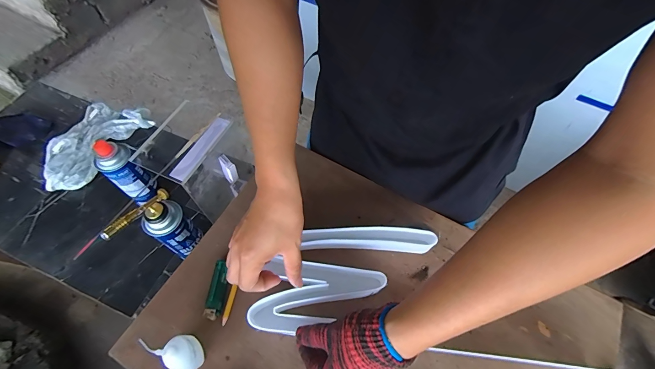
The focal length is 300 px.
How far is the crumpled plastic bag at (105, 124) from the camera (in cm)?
77.2
